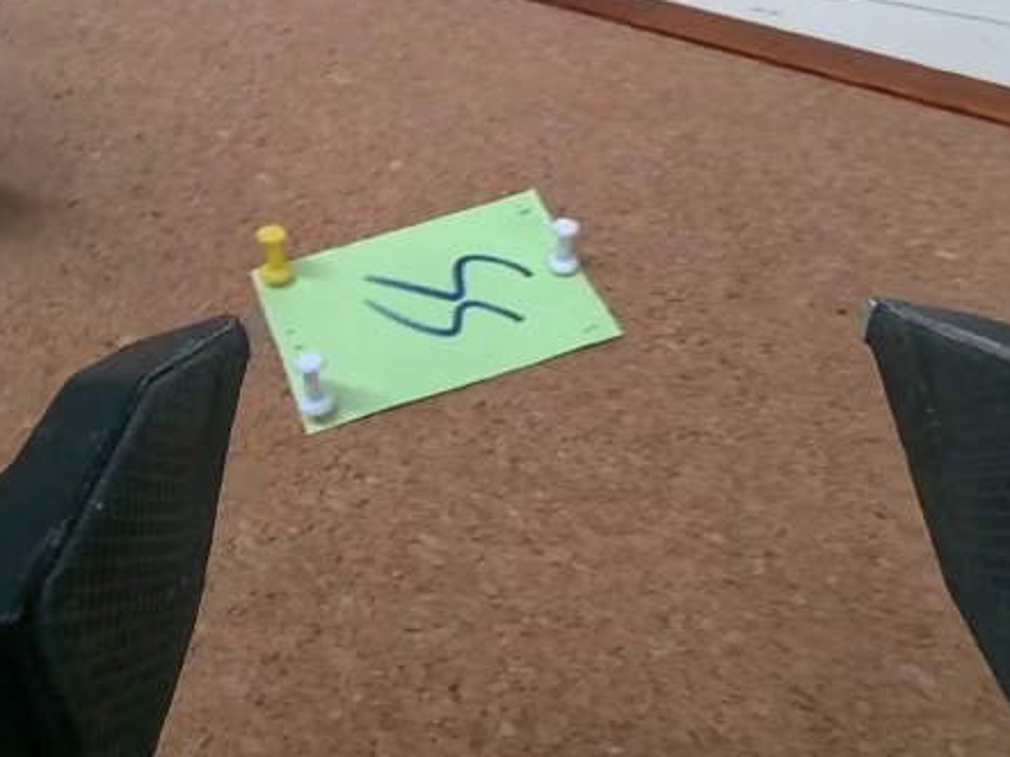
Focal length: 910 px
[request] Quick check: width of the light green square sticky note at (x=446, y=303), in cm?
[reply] 6.6 cm
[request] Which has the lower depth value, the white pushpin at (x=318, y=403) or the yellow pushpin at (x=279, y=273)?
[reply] The white pushpin
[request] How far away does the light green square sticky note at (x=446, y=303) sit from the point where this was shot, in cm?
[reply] 21.4 cm
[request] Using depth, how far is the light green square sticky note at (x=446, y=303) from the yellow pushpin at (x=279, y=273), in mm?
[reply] 41 mm
